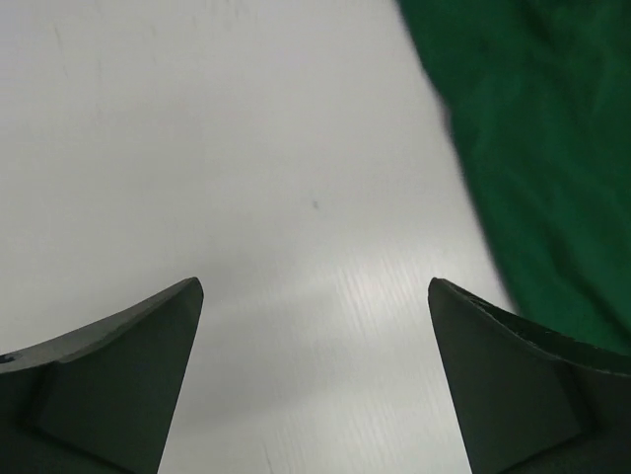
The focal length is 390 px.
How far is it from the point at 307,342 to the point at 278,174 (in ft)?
0.445

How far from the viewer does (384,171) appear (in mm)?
323

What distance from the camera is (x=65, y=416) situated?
72mm

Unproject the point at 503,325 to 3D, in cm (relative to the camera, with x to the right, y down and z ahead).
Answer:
(4.6, 2.1, 9.6)

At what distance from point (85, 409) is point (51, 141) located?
30.7 centimetres

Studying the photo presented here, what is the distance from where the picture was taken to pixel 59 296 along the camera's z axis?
291 mm

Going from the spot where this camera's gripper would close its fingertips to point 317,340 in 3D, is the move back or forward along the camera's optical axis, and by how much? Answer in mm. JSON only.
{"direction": "forward", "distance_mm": 150}

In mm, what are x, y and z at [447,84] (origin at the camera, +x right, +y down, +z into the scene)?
(111, -137, 332)

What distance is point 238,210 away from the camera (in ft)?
1.018

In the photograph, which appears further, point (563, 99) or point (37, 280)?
point (563, 99)

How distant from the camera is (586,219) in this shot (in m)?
0.320

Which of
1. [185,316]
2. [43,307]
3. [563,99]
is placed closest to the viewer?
[185,316]

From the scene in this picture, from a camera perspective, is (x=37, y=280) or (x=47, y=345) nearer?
(x=47, y=345)

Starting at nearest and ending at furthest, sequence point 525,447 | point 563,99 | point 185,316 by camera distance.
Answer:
point 525,447, point 185,316, point 563,99

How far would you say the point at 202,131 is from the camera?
317 mm

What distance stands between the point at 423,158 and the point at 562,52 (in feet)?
0.518

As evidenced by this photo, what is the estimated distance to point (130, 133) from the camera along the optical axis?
313mm

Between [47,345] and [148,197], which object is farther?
[148,197]

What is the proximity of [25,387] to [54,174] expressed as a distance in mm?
302

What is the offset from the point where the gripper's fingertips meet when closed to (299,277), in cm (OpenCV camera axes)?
(-1.3, 1.0, 15.6)

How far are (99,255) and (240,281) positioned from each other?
0.111 metres

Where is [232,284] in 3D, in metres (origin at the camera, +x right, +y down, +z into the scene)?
(-0.067, 0.032, 0.301)

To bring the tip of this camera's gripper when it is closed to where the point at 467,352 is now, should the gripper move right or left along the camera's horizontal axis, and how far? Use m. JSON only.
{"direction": "right", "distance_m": 0.046}

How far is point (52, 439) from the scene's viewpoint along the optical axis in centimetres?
6.9

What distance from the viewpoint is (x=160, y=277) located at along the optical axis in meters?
0.298

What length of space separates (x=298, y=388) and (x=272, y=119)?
21.6 centimetres

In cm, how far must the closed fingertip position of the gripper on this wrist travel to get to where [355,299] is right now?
16.2
